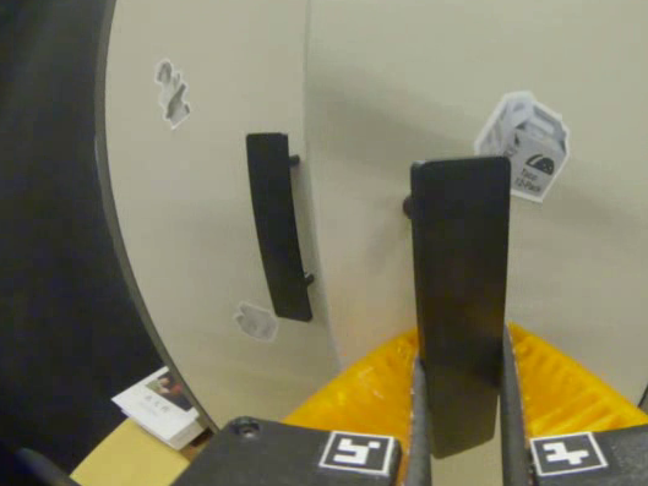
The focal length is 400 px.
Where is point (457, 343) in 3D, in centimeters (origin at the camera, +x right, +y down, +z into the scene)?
(3.9, 3.6, 11.3)

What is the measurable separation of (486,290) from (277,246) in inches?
7.17

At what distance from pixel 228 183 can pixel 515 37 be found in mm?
238

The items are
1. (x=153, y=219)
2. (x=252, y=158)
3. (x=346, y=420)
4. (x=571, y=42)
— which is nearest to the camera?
(x=346, y=420)

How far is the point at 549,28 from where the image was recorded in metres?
0.121

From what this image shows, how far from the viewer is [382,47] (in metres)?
0.122

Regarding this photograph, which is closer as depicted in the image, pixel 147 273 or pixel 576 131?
pixel 576 131

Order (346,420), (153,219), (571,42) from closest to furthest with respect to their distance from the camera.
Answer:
1. (346,420)
2. (571,42)
3. (153,219)

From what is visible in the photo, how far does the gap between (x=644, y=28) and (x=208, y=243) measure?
1.163 feet

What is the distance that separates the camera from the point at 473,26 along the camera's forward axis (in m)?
0.119

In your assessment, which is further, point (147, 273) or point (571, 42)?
point (147, 273)

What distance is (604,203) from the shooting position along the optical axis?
0.160m

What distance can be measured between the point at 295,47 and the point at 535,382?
0.264m

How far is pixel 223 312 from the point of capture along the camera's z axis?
14.29 inches

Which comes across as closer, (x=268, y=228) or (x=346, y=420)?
(x=346, y=420)

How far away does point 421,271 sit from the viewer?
106mm

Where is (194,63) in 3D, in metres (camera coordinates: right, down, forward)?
(-0.118, -0.152, 0.278)

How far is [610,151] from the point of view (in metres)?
0.147

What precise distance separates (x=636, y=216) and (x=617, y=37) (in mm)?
113

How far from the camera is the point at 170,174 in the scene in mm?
321

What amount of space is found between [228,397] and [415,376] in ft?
1.301

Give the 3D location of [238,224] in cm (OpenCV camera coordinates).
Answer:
(-7.0, -1.4, 31.4)

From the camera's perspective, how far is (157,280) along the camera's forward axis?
0.377 m
